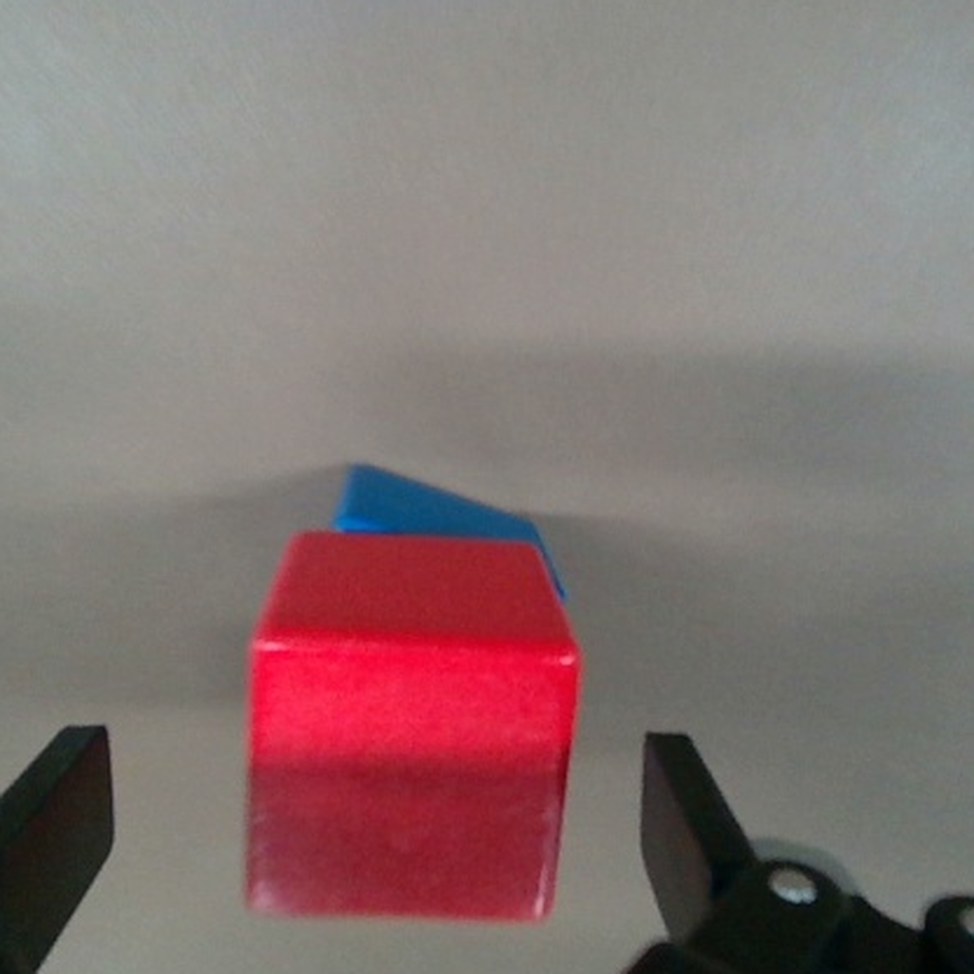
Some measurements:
Input: If they were exactly equal in size, which would fill more of the frame: the blue block located at (380,502) or the red block located at (417,661)?
Output: the red block
Input: Once the picture is rotated 180 degrees, which would have the smaller top-origin y pixel value, the blue block located at (380,502) or the red block located at (417,661)?
Output: the red block
